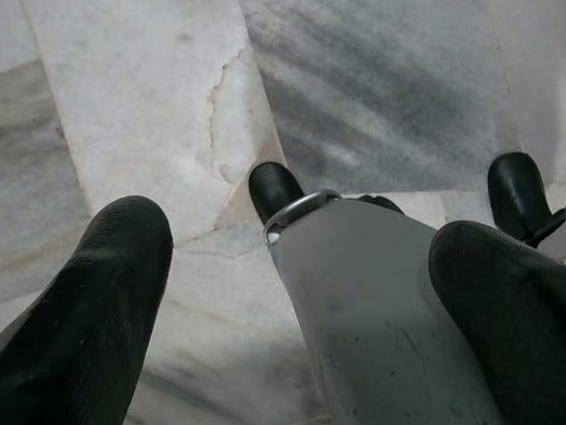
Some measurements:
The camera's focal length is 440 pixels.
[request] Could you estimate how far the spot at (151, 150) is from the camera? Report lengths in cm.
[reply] 61.7
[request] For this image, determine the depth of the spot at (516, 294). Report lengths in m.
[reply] 0.073
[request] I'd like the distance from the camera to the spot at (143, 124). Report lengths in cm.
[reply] 61.3
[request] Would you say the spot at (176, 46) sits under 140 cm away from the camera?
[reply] yes
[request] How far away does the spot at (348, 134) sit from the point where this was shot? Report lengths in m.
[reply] 0.611
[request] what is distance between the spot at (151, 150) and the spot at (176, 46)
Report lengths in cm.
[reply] 14.6
